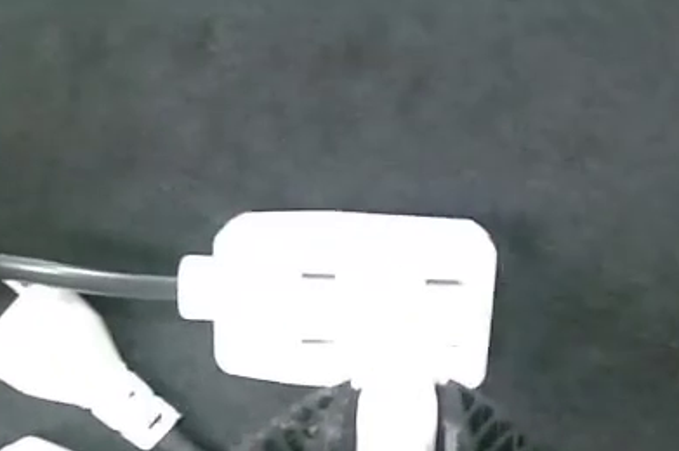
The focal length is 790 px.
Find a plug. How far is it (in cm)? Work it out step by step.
Pixel: (51, 349)
Opposite edges: (29, 394), (74, 291)
Apparent size = √((74 − 29)² + (394 − 291)²) = 112 px
Real size ≈ 2.3 cm
Distance from the camera = focal length × real size ÷ apparent size = 790 × 2.3 ÷ 112 = 16.2 cm
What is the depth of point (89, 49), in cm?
14.7
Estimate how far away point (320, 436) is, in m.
0.12
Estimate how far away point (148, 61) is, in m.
0.15
